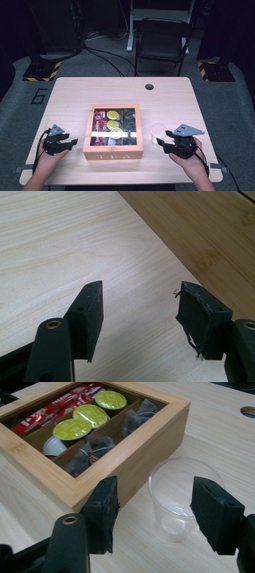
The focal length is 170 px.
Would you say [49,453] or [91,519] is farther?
[49,453]

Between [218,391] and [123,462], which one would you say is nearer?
[123,462]

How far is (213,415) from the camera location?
1.239 feet

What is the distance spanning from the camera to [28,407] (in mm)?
290

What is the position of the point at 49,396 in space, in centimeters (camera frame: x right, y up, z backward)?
(-13.3, 14.0, -30.4)

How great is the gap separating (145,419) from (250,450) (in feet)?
0.689

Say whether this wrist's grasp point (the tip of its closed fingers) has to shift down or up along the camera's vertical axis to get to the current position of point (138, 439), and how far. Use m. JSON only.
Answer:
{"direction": "up", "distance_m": 0.053}

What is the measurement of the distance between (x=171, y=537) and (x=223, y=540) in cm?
14.9

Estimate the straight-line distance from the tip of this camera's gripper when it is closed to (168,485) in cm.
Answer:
8.9

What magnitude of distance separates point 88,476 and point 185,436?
0.778 ft

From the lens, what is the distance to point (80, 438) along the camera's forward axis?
0.238m

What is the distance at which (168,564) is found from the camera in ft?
0.666

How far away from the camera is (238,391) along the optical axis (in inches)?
17.22

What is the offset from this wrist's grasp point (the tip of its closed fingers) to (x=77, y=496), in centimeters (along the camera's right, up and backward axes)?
(-6.4, -1.2, -5.9)

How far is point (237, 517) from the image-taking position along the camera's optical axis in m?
0.067

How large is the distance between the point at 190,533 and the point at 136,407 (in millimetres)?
214

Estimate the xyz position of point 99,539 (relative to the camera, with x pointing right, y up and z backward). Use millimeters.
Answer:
(-12, -27, -75)

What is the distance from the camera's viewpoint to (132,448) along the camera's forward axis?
0.205 meters

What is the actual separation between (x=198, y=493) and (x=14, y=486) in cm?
30.2

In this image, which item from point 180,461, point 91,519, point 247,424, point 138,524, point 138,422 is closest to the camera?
point 91,519

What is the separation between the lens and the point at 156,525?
22.4 cm

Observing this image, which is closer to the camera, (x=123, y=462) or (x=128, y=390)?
(x=123, y=462)

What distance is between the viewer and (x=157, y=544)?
0.717 feet

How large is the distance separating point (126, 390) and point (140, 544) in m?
0.253

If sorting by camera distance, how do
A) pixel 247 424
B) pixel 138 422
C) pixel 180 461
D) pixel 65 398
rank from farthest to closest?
pixel 247 424 → pixel 65 398 → pixel 138 422 → pixel 180 461

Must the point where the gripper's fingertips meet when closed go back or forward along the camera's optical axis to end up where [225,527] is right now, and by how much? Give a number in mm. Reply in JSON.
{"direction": "back", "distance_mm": 42}

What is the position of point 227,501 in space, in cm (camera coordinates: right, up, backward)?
(4.2, -1.0, -6.9)
